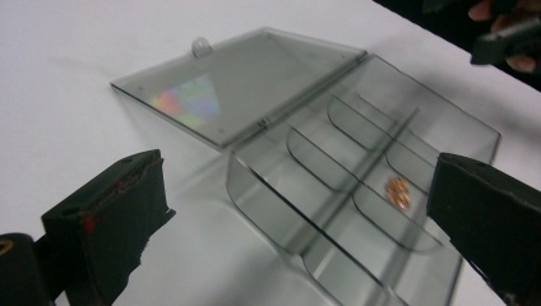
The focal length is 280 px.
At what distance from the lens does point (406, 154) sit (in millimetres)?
237

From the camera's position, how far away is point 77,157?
17.0cm

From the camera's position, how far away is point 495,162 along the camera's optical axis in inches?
10.52

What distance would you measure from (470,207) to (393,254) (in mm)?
118

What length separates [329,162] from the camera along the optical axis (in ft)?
0.69

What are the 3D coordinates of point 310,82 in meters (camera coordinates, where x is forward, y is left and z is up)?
(0.276, -0.041, 0.070)

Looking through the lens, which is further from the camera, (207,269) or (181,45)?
(181,45)

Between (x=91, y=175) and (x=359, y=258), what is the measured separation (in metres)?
0.17

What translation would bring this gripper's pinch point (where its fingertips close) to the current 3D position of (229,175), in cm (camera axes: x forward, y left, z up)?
(4.3, 3.3, -0.6)

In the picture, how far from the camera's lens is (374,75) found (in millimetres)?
254

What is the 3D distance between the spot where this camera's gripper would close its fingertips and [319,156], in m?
0.10

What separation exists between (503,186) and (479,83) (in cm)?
38.7

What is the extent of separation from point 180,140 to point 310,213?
0.10m

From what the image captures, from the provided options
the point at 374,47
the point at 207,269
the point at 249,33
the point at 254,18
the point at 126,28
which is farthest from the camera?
the point at 374,47

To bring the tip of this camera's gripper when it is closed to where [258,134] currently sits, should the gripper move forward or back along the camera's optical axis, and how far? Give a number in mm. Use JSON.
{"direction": "forward", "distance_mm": 42}

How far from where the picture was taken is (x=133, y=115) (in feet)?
0.66

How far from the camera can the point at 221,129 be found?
21.0 centimetres

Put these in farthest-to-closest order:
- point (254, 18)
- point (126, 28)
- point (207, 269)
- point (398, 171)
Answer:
1. point (254, 18)
2. point (126, 28)
3. point (398, 171)
4. point (207, 269)

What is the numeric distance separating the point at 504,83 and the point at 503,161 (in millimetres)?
185

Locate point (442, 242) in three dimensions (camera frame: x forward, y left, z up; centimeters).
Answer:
(18.8, -11.9, -6.2)

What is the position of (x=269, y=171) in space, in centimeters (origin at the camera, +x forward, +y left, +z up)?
(19.4, 0.0, -1.3)

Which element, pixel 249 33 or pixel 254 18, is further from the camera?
pixel 254 18

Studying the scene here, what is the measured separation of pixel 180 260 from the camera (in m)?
0.15

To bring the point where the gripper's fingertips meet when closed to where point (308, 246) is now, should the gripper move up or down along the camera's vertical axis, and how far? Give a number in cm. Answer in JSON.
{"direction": "down", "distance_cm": 5.0}

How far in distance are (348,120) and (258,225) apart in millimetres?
133

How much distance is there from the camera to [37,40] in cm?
22.5

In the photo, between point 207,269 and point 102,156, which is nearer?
point 207,269
